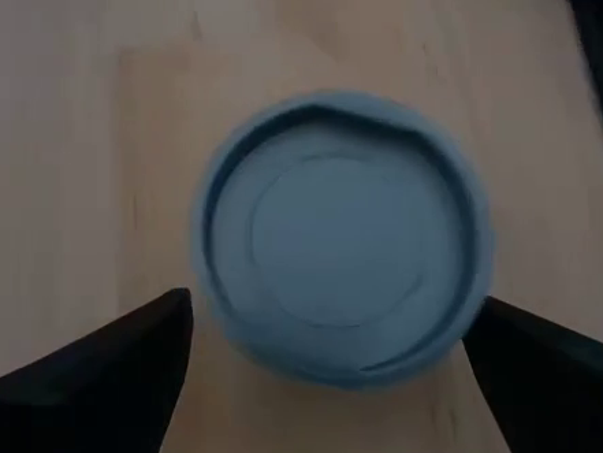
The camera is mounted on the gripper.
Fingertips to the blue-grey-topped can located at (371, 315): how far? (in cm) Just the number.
2.4
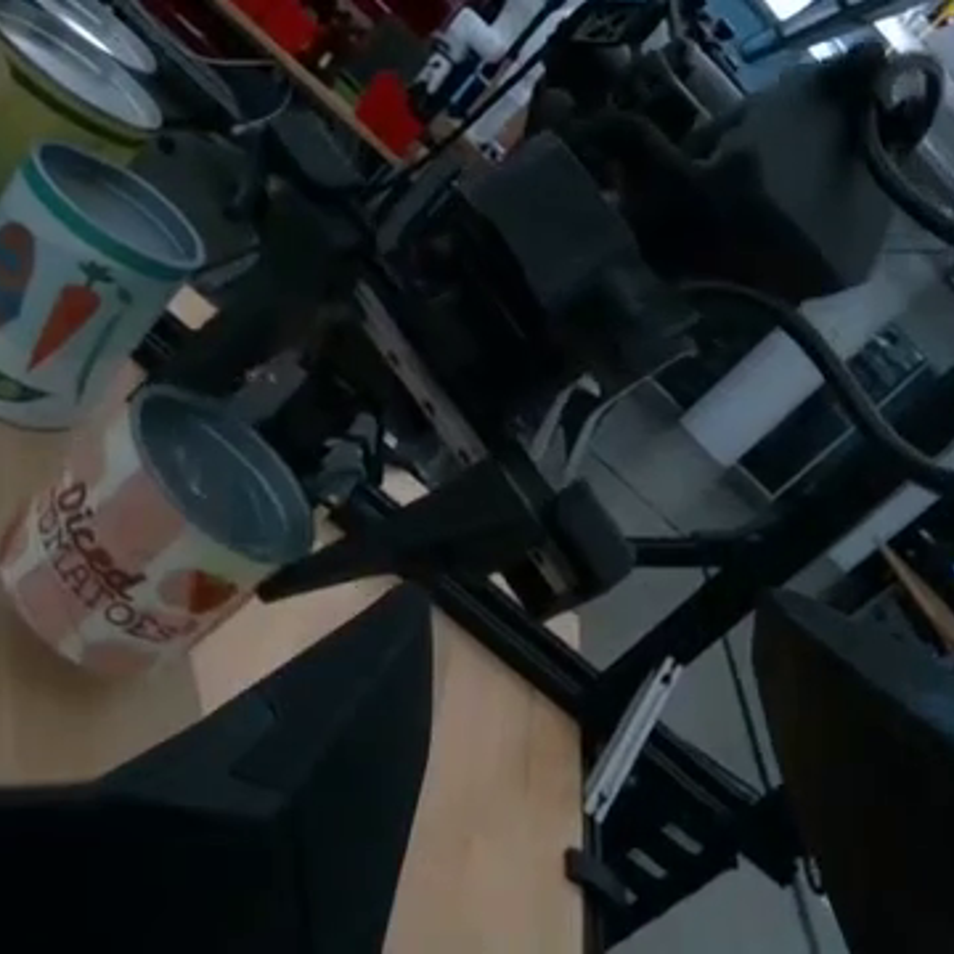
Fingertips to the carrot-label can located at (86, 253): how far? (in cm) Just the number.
24.8
